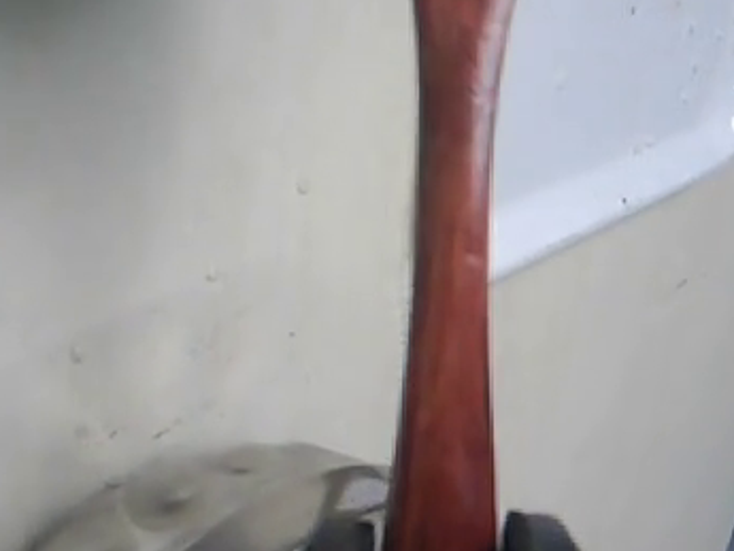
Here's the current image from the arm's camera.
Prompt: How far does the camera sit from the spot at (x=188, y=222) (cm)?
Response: 23.3 cm.

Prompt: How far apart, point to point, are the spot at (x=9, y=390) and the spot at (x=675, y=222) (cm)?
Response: 28.8 cm.

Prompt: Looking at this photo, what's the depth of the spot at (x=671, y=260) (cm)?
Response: 43.5 cm.

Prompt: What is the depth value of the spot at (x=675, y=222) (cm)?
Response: 42.2 cm.

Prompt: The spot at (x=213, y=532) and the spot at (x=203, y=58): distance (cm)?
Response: 9.4 cm.

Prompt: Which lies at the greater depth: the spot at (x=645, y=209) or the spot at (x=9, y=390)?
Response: The spot at (x=645, y=209).

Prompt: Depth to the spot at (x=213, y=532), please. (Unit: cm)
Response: 20.3 cm.

